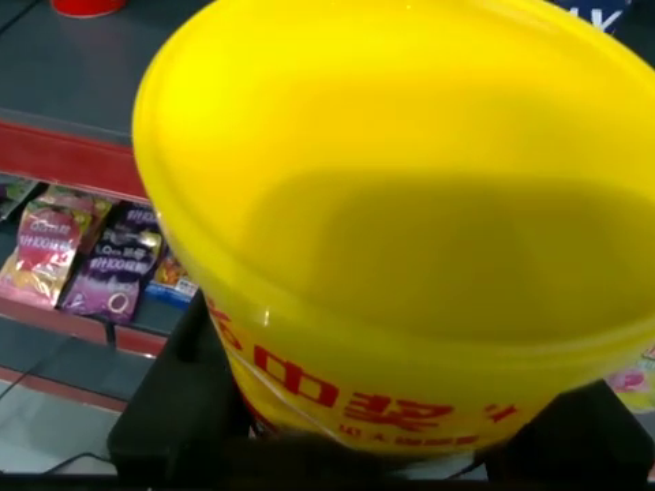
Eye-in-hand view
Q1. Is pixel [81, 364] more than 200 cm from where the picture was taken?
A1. Nope.

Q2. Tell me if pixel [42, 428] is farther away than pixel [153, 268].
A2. Yep.

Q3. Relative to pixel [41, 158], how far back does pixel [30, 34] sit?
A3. ~5.6 cm.

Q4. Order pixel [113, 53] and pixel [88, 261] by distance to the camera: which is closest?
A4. Pixel [113, 53].

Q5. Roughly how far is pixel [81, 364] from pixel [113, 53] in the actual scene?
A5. ~86.9 cm.

